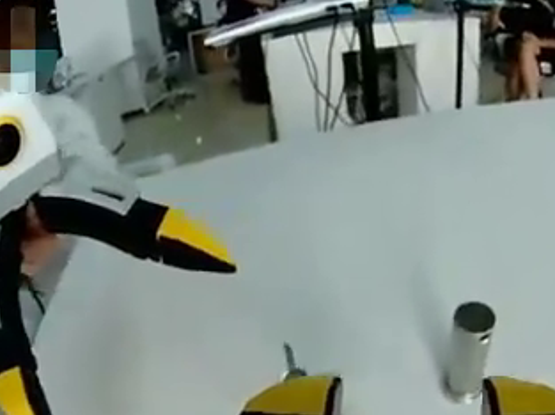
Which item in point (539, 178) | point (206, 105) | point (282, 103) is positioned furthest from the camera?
point (206, 105)

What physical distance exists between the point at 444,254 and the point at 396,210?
2.99 inches

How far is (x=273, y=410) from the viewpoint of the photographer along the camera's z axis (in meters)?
0.089

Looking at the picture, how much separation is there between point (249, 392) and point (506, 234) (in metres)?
0.236

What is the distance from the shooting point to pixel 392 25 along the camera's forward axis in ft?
5.594

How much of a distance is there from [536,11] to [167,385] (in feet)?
7.471

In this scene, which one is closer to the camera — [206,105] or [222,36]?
[222,36]

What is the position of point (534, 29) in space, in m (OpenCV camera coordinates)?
(1.349, -1.036, 1.555)

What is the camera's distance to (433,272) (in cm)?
25.7

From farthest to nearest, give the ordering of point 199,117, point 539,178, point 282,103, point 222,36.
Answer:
1. point 199,117
2. point 282,103
3. point 222,36
4. point 539,178

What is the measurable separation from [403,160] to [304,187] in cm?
12.0

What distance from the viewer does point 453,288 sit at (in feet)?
0.786

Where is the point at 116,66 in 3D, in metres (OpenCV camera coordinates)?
(-1.667, -1.315, 3.257)

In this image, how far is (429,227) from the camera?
0.991 feet

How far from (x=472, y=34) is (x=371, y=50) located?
1393 millimetres

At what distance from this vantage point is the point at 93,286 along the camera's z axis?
344 mm

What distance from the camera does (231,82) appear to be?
433.2cm

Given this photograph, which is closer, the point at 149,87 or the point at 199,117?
the point at 199,117

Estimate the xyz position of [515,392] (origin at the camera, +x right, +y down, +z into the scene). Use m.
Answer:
(0.052, 0.044, 0.066)

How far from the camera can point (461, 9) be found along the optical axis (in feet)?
4.564

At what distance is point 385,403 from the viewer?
7.23 inches

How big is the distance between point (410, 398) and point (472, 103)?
2117 mm

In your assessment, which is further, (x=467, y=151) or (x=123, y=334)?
(x=467, y=151)
